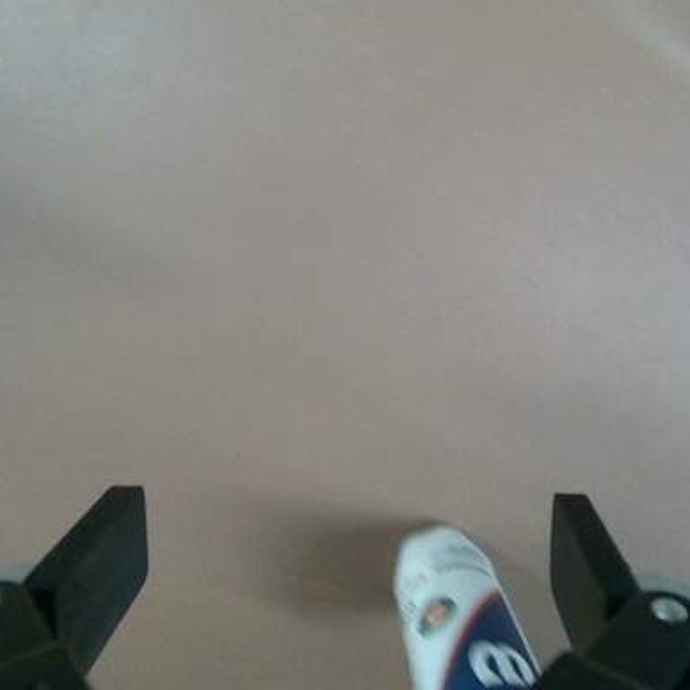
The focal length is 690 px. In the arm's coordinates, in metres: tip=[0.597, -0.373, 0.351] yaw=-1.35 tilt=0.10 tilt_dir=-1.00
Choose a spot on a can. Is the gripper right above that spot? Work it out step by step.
Can: at (463, 614)
Going straight down, the gripper lands at: (334, 330)
Gap right in the picture ≈ 0.072 m
Gap up in the picture ≈ -0.159 m
Picture right, in the arm's axes = (cos(yaw), sin(yaw)) = (cos(-1.35), sin(-1.35)) = (0.219, -0.976)
Picture up, in the arm's axes = (-sin(yaw), cos(yaw)) = (0.976, 0.219)
Move = gap right × picture right + gap up × picture up = 0.072 × (0.219, -0.976) + (-0.159) × (0.976, 0.219) = (-0.139, -0.105) m
New position = tip + move = (0.597, -0.373) + (-0.139, -0.105) = (0.458, -0.478) m
Distance to move = √((-0.139)² + (-0.105)²) = 0.174 m
Lined up (within 0.02 m)? 0.174 ≥ 0.02, so no
